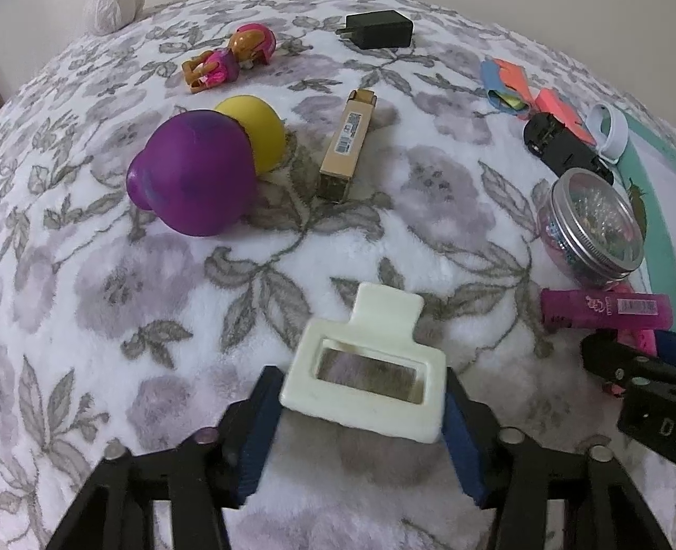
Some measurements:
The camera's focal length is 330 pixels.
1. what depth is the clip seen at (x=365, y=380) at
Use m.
0.124 metres
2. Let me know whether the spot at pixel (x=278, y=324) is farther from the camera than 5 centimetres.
Yep
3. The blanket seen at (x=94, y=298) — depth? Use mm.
132 millimetres
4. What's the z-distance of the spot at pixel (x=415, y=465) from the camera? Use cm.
10.9 centimetres
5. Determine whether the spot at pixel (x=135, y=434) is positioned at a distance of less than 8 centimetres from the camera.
Nope
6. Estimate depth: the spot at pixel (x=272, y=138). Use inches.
5.6 inches
